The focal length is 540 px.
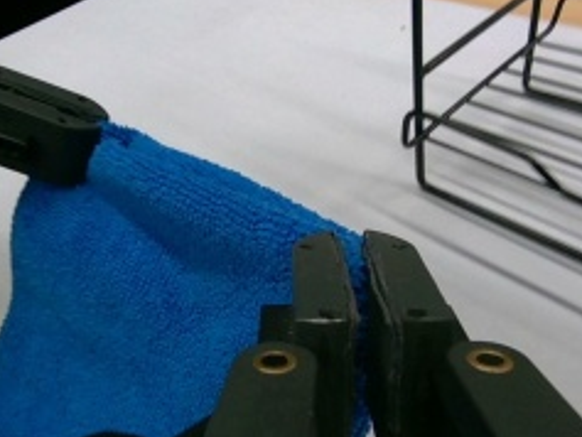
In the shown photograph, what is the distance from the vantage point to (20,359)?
17.1 centimetres

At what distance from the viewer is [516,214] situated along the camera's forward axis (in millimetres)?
253

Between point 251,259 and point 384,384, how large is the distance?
0.188 ft

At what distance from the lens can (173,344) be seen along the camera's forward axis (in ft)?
0.485

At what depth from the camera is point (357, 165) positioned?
298mm

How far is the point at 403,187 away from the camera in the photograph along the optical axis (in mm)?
279

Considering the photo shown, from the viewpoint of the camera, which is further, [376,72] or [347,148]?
[376,72]

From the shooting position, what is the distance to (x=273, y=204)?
0.132 metres

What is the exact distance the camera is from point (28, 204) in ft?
0.594

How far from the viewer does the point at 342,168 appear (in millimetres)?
299

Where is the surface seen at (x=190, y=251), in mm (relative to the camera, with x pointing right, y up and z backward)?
(-28, -9, -151)

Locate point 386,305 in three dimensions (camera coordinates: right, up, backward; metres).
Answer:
(0.015, -0.013, -0.081)

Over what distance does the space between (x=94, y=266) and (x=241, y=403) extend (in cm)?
11.7

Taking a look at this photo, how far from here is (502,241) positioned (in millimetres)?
242

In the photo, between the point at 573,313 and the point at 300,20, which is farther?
the point at 300,20

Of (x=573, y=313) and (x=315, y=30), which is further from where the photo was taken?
(x=315, y=30)

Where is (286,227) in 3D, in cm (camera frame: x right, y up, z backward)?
(-0.1, -0.2, -12.2)

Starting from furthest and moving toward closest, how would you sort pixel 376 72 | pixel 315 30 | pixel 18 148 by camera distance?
pixel 315 30 → pixel 376 72 → pixel 18 148

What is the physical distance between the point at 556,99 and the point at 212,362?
27.2cm

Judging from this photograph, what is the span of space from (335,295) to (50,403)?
12.1 cm

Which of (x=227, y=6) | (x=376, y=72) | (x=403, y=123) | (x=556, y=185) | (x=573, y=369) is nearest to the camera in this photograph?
(x=573, y=369)

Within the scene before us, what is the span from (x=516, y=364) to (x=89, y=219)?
0.458 feet

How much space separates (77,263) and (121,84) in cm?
28.3
